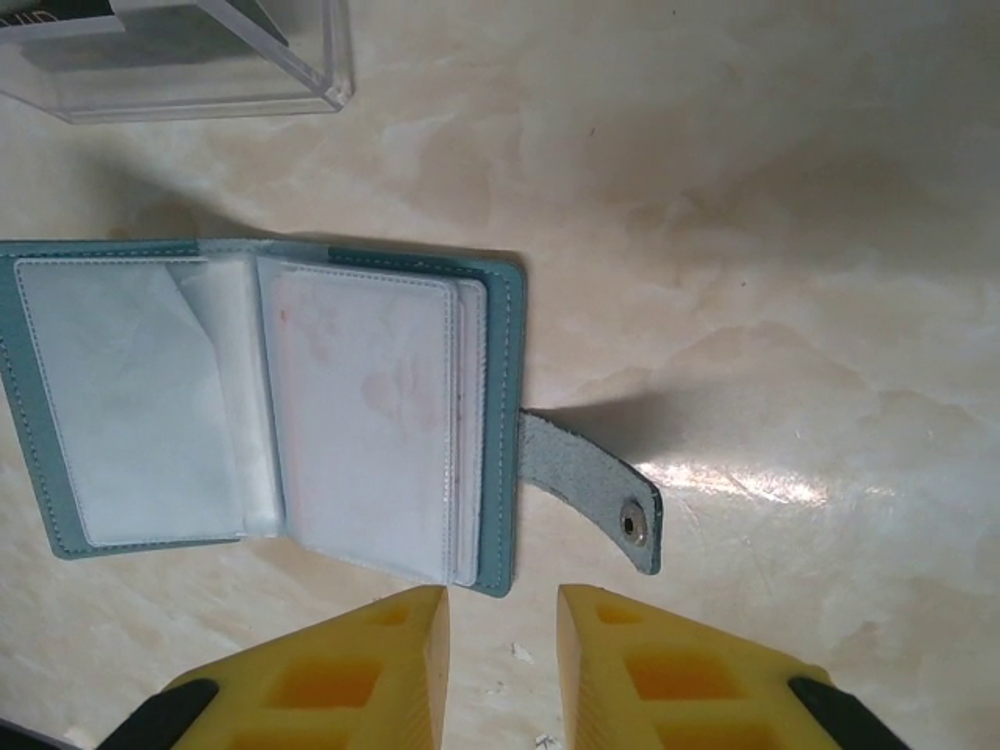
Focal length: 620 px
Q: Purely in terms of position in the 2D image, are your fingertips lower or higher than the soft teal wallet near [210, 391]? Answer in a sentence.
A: In the 2D image, the fingertips appear lower than the soft teal wallet near [210, 391].
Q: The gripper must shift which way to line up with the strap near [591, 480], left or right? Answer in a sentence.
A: Compared with the jaws, the strap near [591, 480] is off to the right.
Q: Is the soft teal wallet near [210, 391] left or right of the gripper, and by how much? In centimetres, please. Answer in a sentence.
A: Seen from the wrist camera, the soft teal wallet near [210, 391] is offset from the fingertips by 9.1 cm to the left.
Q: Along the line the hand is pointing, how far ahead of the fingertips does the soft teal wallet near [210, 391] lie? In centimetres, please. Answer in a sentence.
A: Counting only the direction the gripper points, the soft teal wallet near [210, 391] is ahead of the jaw tips by 10.4 cm.
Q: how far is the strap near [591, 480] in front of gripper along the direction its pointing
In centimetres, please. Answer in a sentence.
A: In the gripper's forward direction, the gap from the tips to the strap near [591, 480] measures 6.2 cm.
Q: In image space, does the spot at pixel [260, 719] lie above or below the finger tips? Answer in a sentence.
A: In the photo, the spot at pixel [260, 719] is below the finger tips.
